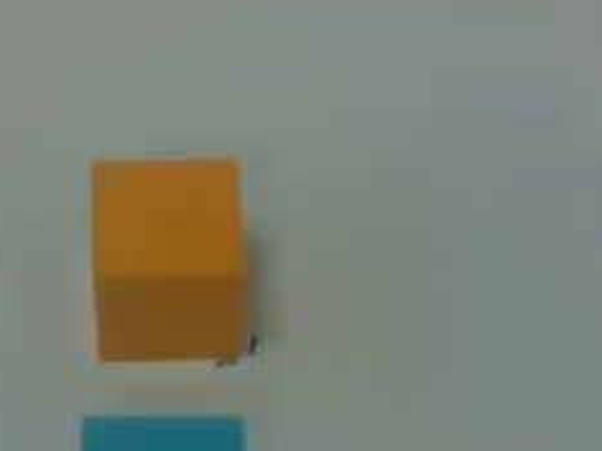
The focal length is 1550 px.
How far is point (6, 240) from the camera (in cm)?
46.6
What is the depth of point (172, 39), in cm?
51.7
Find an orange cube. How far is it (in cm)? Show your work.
Position in the image: (167, 220)
Edge pixels: (169, 161), (169, 357)
Apparent span = 357 − 161 = 196 px
Real span ≈ 5.5 cm
Depth = focal length × real span ÷ apparent span = 1550 × 5.5 ÷ 196 = 43.5 cm
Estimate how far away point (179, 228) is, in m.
0.42
